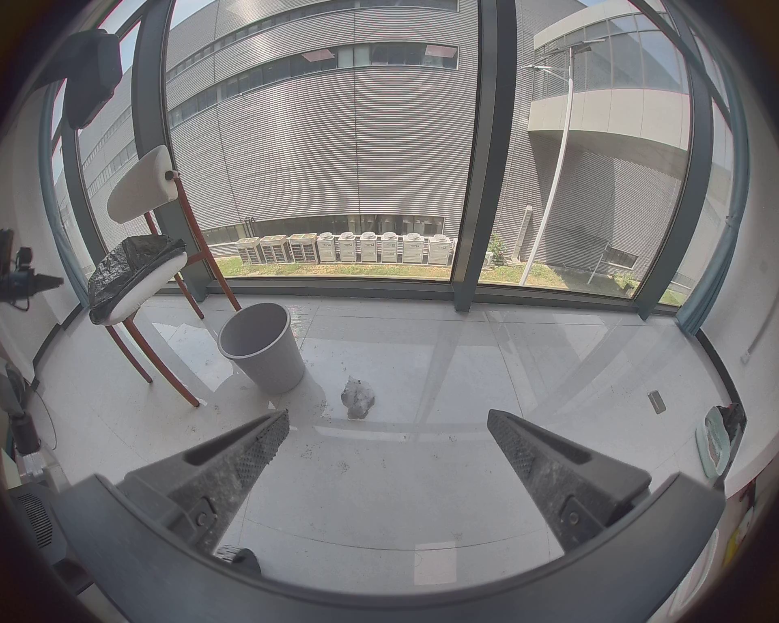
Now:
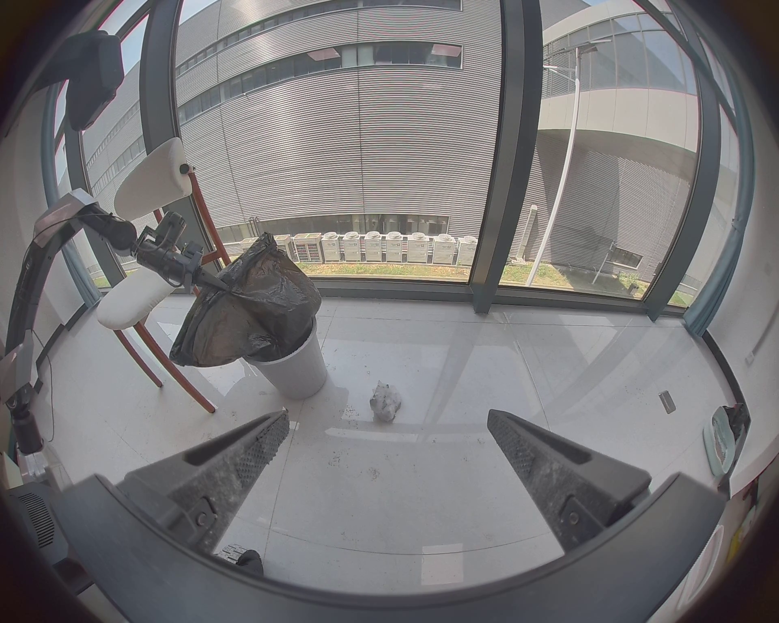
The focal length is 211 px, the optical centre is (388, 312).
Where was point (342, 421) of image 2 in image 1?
[320, 417]
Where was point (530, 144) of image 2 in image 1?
[505, 142]
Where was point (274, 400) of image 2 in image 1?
[254, 395]
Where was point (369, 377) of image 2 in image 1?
[345, 374]
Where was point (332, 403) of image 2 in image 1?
[308, 398]
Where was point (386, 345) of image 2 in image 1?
[363, 342]
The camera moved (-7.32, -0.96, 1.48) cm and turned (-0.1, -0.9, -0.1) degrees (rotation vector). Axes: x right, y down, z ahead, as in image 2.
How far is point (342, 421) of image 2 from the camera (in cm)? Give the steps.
In image 1: (320, 417)
Lens distortion: too large to triangulate
Depth ≈ 57.1 cm
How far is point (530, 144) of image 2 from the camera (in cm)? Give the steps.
In image 1: (505, 142)
Lens distortion: too large to triangulate
Depth ≈ 46.5 cm
